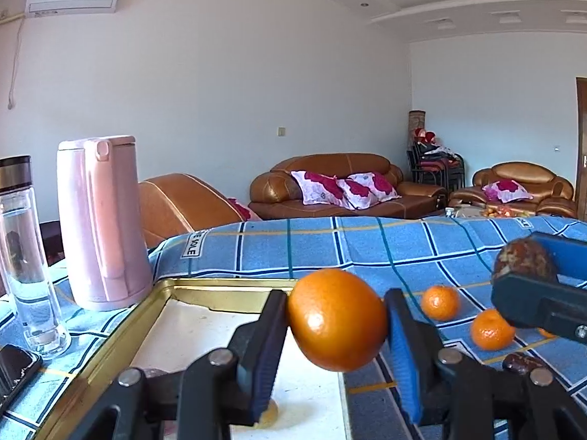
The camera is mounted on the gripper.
What is the distance between the gold tray seen at <235, 294> and the pink kettle seen at <99, 202>, measured point to point in centimeters? Return JSON. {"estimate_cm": 18.8}
how wide the large orange seen at <337, 317> is in centimeters? Return JSON. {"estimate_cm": 3.3}
Please tell me the depth of the gold tray as seen from the camera. In centimeters, please. Return JSON. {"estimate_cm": 33.4}
